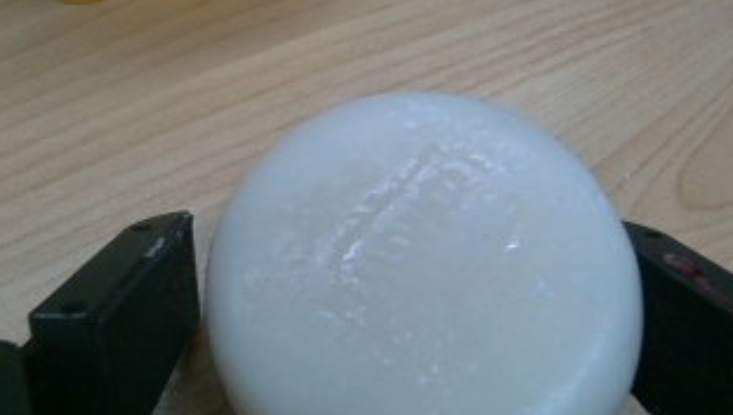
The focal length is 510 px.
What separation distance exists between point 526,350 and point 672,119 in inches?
3.88

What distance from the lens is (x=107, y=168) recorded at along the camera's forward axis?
118mm

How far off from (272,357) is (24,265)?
0.247 ft

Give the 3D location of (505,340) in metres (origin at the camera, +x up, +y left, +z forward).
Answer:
(-0.017, -0.017, 0.064)

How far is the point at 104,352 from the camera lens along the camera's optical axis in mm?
60

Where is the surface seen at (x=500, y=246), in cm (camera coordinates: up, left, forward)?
(-0.5, -1.8, 6.9)

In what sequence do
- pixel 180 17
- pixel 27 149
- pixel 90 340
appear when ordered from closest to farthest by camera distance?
1. pixel 90 340
2. pixel 27 149
3. pixel 180 17

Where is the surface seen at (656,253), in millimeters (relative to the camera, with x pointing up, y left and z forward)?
(-7, -43, 78)

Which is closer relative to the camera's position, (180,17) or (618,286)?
(618,286)

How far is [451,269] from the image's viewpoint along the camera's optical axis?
0.222ft

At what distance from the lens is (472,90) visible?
0.13m

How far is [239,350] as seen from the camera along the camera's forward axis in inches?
2.54

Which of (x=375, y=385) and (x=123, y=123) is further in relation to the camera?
(x=123, y=123)

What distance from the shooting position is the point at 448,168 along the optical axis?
73 mm

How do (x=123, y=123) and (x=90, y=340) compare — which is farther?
(x=123, y=123)

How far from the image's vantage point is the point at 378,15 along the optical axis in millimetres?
145

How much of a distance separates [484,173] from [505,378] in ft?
0.09

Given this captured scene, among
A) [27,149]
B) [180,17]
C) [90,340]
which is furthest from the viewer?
[180,17]

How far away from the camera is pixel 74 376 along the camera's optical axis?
6.0cm

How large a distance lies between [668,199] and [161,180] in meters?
0.12

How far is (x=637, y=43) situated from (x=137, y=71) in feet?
0.45

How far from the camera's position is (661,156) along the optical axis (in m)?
0.13
